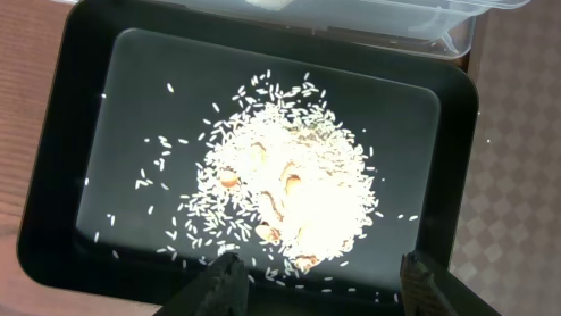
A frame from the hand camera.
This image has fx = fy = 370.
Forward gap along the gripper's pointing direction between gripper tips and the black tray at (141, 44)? 20.0 centimetres.
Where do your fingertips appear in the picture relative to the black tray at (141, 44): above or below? Below.
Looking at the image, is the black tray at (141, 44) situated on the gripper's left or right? Left.
